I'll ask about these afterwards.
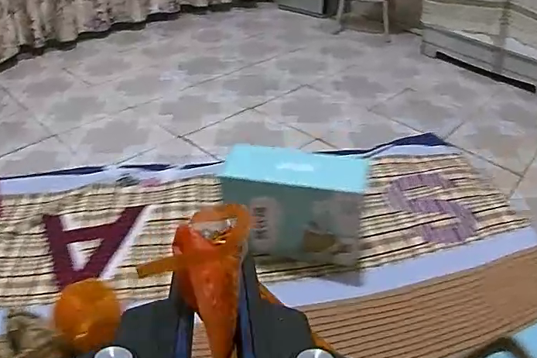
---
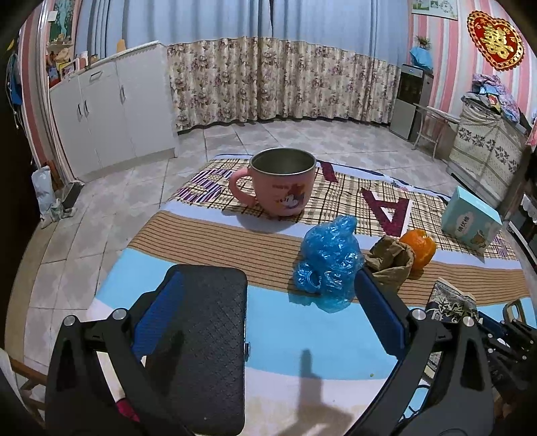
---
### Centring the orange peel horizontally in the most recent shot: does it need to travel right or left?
left

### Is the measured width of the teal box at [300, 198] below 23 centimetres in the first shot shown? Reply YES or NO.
YES

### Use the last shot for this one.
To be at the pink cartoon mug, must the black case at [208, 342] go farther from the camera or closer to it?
farther

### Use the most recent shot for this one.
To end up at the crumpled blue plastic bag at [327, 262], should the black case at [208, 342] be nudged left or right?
right

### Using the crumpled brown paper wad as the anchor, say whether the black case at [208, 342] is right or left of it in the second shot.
left

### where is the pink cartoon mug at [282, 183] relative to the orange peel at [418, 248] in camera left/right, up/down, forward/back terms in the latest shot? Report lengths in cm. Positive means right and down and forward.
(-14.9, -7.1, +3.8)

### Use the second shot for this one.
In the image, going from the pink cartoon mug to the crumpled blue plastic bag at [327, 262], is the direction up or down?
down

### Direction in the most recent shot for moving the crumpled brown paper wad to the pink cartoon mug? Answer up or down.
up

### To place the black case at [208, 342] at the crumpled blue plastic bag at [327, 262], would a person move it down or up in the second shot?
up

